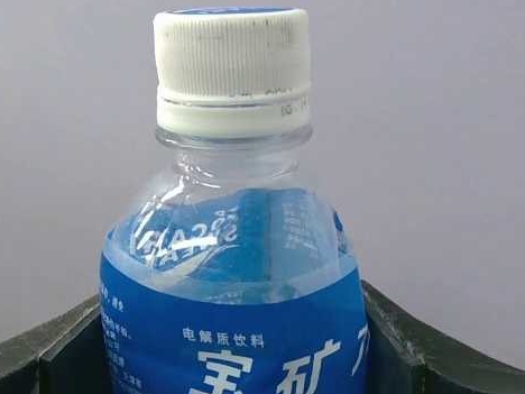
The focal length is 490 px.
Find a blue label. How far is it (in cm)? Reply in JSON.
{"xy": [239, 374], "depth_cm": 8.9}
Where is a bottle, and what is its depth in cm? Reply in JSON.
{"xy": [236, 318], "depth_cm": 8.5}
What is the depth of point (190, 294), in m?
0.086
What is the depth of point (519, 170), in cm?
54.1
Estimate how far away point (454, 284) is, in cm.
60.2
